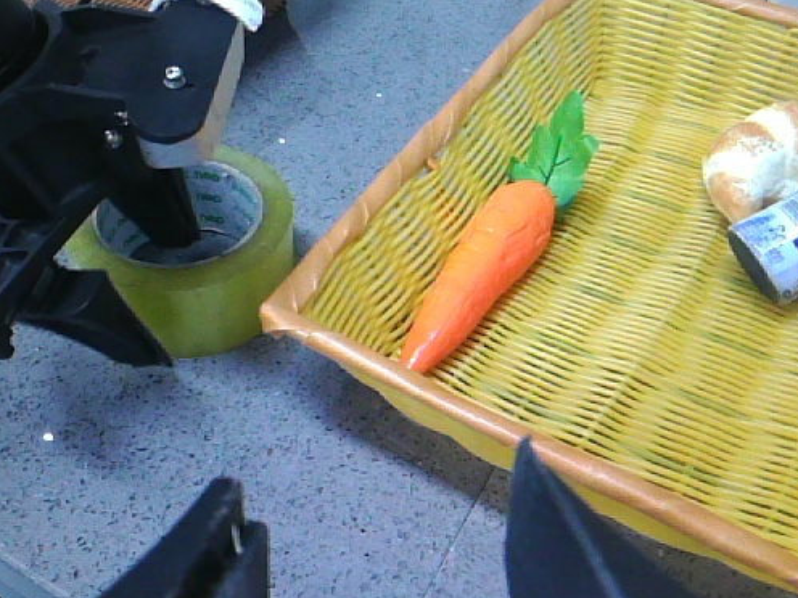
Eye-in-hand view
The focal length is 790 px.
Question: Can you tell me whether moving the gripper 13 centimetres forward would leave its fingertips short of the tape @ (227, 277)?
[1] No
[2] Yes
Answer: [2] Yes

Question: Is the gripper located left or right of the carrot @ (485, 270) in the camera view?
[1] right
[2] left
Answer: [2] left

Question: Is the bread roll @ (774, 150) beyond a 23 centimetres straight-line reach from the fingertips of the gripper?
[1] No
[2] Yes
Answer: [2] Yes

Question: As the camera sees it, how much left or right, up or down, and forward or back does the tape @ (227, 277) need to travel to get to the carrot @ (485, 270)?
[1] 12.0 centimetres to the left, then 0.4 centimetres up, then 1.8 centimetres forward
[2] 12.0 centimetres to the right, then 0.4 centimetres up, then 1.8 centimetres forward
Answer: [2] 12.0 centimetres to the right, then 0.4 centimetres up, then 1.8 centimetres forward

